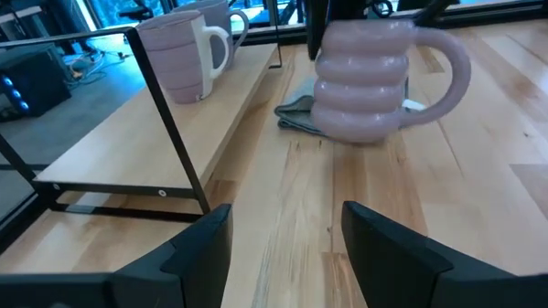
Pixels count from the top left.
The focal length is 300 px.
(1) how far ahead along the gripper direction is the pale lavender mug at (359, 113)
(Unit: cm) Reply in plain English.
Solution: Projected onto the approach axis, the distance from the fingertips to the pale lavender mug at (359, 113) comes to 16.9 cm.
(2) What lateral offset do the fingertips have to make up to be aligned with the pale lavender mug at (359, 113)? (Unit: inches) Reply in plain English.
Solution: Lining my fingers up with the pale lavender mug at (359, 113) takes a sideways move of 3.2 in to the right.
